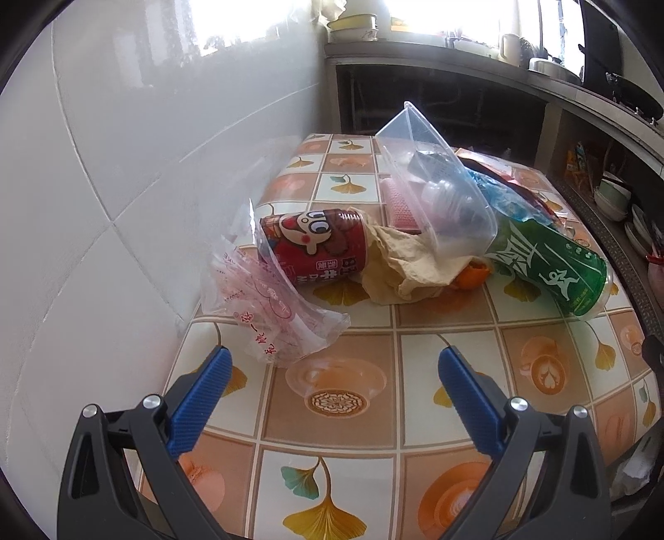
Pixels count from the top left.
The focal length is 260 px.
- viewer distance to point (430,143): 8 inches.
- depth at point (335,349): 8 inches.
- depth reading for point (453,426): 6 inches.
